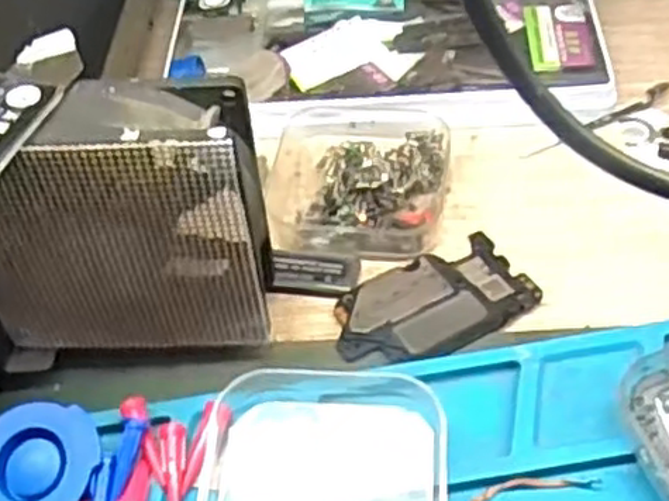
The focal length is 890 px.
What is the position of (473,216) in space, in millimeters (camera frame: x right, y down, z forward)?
(49, -12, 315)

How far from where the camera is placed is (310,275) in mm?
297

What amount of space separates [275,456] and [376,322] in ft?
0.184

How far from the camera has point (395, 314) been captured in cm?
28.2

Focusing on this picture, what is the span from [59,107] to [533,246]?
160mm

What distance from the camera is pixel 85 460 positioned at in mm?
245

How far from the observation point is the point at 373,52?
1.226ft

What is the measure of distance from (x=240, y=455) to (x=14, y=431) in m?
0.064

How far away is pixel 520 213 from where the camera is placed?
314mm

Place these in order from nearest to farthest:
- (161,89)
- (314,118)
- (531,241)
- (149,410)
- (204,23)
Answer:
(161,89) < (149,410) < (531,241) < (314,118) < (204,23)

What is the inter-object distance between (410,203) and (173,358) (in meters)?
0.099

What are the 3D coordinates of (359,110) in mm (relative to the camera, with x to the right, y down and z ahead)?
(10, -54, 344)

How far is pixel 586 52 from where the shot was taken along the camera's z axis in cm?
35.4

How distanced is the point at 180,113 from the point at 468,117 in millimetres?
146

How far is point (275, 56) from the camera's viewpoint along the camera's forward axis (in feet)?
1.215

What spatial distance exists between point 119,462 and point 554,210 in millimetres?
169

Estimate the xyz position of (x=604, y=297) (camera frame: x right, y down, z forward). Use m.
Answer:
(0.088, 0.015, 0.289)

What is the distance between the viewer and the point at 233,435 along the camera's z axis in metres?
0.249

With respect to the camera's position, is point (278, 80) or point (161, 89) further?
point (278, 80)

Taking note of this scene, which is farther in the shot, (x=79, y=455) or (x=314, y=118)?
(x=314, y=118)

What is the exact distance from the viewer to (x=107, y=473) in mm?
244

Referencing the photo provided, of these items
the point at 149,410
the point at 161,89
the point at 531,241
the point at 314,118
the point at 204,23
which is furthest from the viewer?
the point at 204,23

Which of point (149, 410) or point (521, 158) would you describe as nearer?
point (149, 410)
